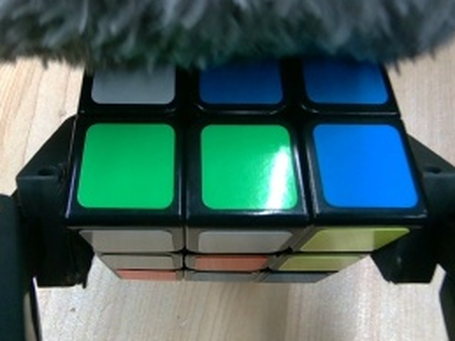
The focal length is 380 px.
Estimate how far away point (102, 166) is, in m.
0.070
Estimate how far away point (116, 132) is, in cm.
7.2
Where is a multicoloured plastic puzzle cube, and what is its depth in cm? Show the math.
Position in the image: (245, 166)
Opposite edges: (73, 185), (413, 161)
Size in the image = sqrt((413 - 73)^2 + (185 - 161)^2) = 341 px
Real size: about 6.2 cm
Depth = focal length * real size / size in the image = 380 * 6.2 / 341 = 6.9 cm
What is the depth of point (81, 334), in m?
0.146
